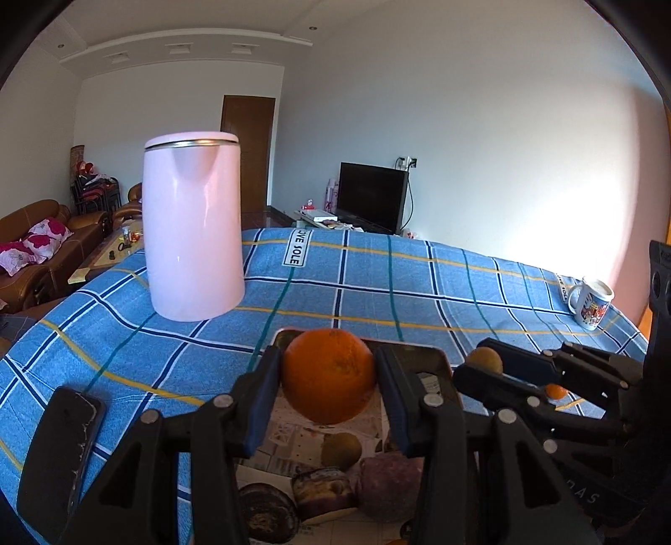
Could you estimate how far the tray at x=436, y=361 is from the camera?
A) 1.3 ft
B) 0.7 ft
B) 0.7 ft
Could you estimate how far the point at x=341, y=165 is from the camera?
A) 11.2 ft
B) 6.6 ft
B) 6.6 ft
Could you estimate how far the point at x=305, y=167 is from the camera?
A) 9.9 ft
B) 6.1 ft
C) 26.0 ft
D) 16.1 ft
A) 9.9 ft
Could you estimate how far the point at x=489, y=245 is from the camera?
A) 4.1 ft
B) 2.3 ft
A) 4.1 ft
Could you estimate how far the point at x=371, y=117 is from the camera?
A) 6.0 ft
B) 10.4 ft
A) 6.0 ft
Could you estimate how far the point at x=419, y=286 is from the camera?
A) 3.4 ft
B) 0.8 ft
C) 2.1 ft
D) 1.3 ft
D) 1.3 ft
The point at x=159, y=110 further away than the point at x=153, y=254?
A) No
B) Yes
B) Yes
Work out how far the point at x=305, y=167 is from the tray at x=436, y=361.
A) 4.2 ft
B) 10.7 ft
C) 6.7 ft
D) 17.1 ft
B) 10.7 ft
